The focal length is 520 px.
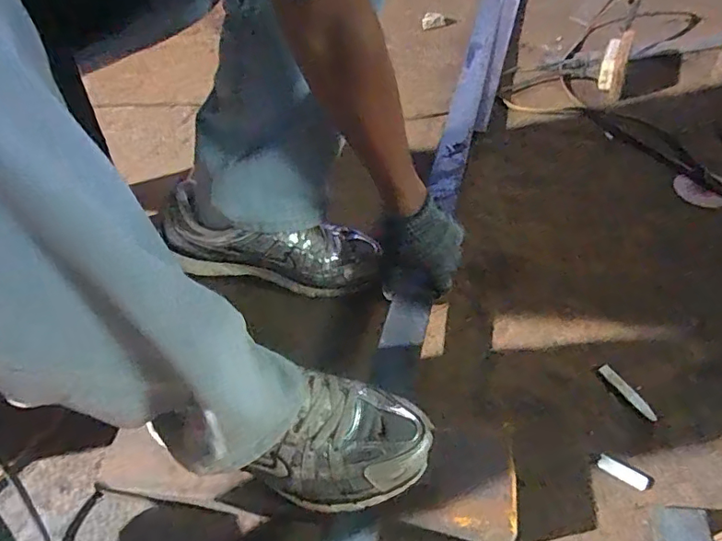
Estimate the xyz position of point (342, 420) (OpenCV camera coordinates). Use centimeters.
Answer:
(-1.5, 12.7, 44.2)

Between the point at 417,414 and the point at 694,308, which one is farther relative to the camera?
the point at 694,308

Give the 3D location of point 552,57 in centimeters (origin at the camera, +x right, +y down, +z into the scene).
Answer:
(37.6, -41.9, 98.7)

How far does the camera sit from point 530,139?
86.0 centimetres

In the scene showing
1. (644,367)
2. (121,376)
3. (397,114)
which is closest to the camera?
(121,376)

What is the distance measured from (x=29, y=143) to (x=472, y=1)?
121.1 cm

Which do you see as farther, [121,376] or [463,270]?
[463,270]

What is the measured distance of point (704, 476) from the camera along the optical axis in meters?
0.48

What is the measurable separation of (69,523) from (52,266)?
1.496 feet

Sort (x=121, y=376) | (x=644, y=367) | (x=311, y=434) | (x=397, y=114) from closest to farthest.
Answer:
(x=121, y=376) → (x=311, y=434) → (x=397, y=114) → (x=644, y=367)

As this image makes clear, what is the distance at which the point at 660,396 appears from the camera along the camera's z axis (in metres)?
0.53

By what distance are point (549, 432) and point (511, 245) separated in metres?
0.28

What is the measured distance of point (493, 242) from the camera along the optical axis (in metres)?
0.71

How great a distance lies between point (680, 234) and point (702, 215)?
43 mm

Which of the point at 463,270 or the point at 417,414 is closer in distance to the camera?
the point at 417,414

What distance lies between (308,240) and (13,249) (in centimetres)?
45.6

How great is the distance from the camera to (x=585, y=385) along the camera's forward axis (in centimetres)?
55.5

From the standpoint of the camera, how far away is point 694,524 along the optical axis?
44.5cm

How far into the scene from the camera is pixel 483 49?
1.01 meters

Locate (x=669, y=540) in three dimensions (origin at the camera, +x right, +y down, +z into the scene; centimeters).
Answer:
(27.8, 24.4, 44.2)

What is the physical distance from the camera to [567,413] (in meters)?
0.54

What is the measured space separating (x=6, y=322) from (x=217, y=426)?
14.5cm

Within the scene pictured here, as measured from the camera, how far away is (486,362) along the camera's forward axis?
1.949ft
